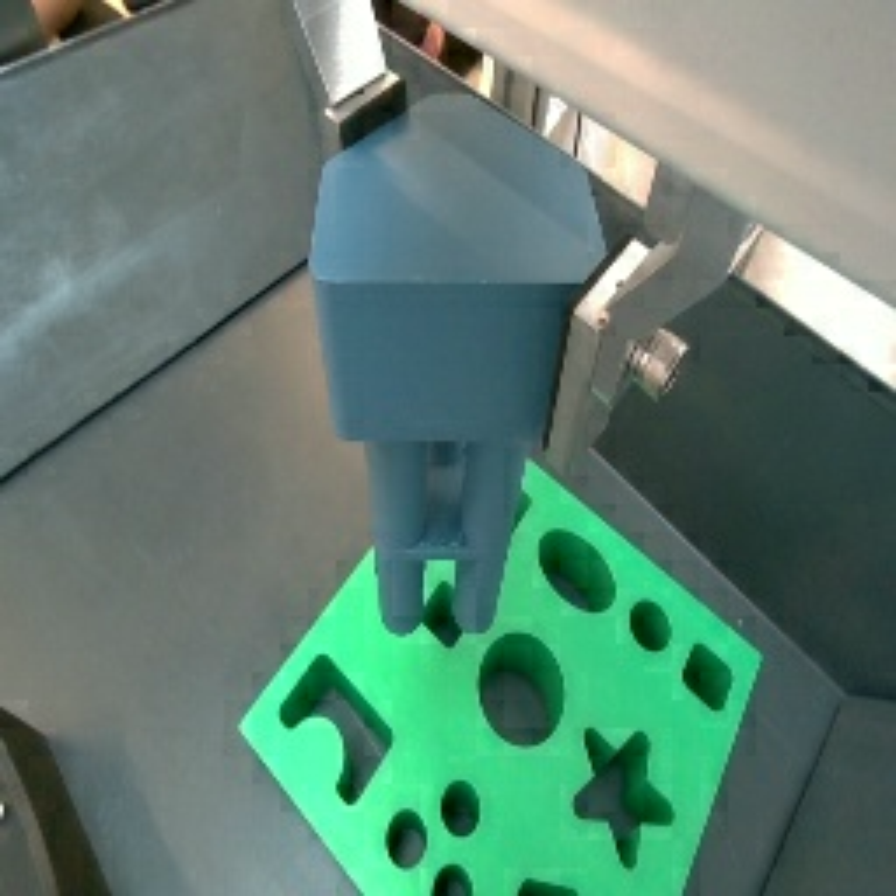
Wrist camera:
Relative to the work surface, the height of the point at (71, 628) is 0.0 cm.
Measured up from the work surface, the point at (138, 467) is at 0.0 cm.
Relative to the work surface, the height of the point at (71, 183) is 13.5 cm.
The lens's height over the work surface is 38.1 cm.
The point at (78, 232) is 10.9 cm above the work surface.
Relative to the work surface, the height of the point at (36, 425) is 1.9 cm.
